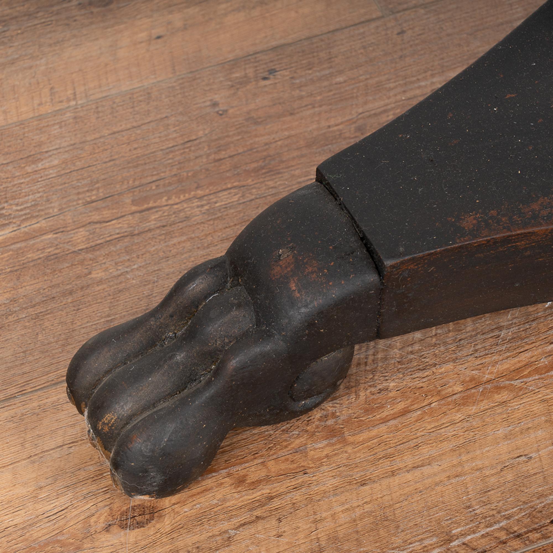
From the look of it, the carved claw foot seen at 228,346 is 0.43 metres from the camera.
From the look of it, the spot at pixel 428,148 is 0.43 metres from the camera.
Looking through the camera, the spot at pixel 513,407 is about 0.47 metres away.
